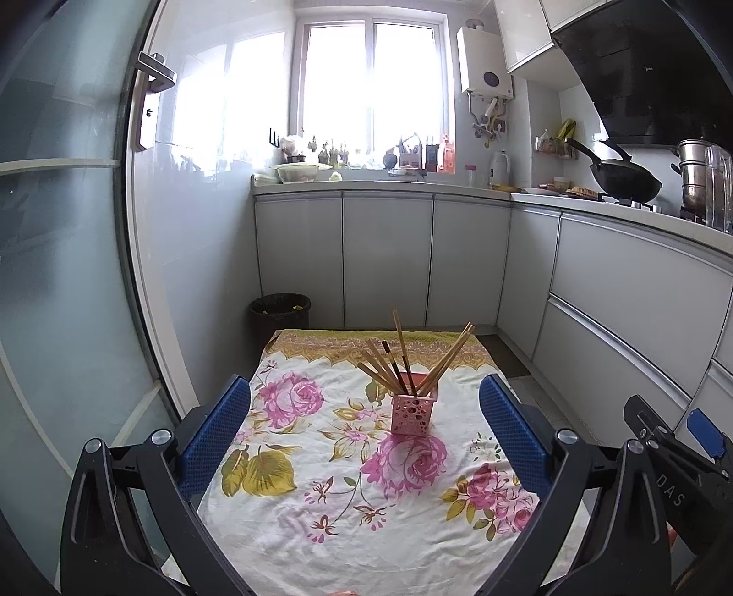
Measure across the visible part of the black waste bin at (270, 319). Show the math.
Actual size ≈ 27.3 cm
Edge pixels: (251, 327), (310, 301)
Apparent size = √((310 − 251)² + (327 − 301)²) = 64 px
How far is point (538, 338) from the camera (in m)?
1.03
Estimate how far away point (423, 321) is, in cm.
139.9
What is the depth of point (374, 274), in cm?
129.7
